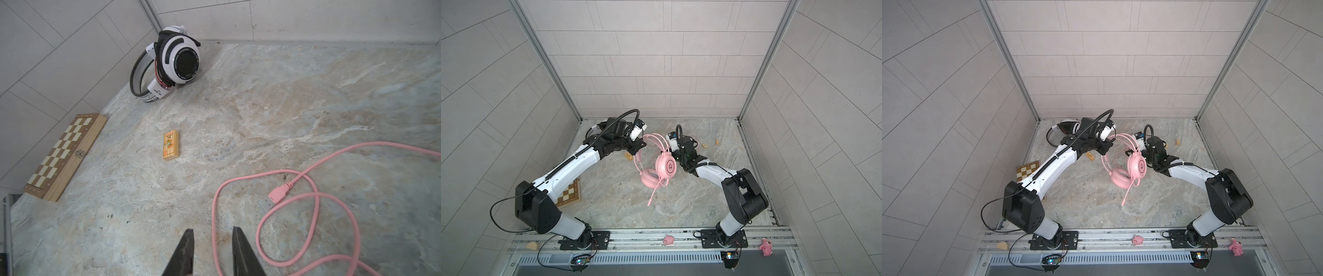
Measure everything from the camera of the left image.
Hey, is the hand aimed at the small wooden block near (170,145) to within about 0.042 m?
No.

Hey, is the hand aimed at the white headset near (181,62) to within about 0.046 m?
No.

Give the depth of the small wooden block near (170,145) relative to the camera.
The camera is 0.313 m from the small wooden block near (170,145).

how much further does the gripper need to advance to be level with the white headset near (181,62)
About 0.344 m.

